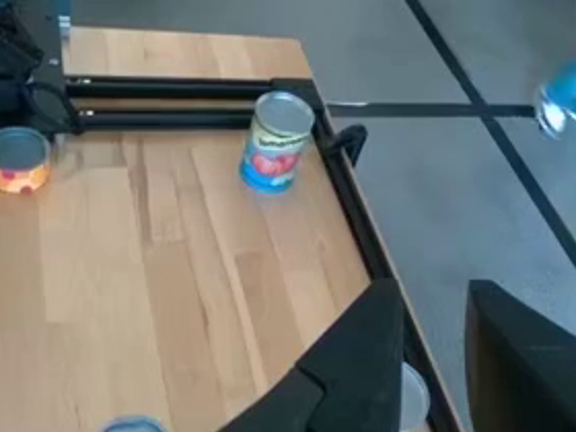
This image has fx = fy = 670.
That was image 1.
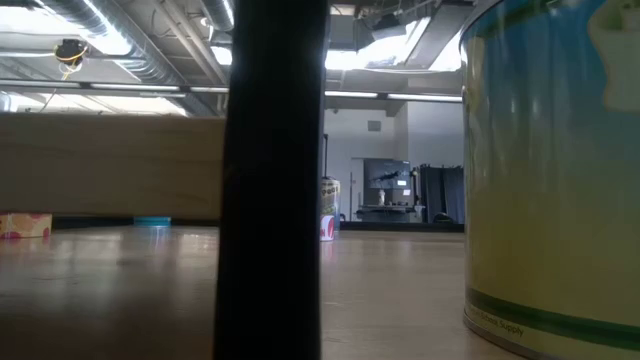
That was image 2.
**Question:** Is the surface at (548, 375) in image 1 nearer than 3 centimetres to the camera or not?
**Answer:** no

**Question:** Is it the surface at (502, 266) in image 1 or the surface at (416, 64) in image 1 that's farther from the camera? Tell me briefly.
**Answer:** The surface at (416, 64) in image 1, I'd say.

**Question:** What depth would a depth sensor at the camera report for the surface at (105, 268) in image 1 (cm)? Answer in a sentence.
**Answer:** It's 68.9 centimetres away.

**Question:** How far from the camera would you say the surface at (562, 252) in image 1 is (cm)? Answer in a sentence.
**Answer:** It's about 211.3 centimetres away.

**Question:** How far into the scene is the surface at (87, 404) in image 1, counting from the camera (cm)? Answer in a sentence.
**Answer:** The surface at (87, 404) in image 1 sits about 59.9 centimetres away.

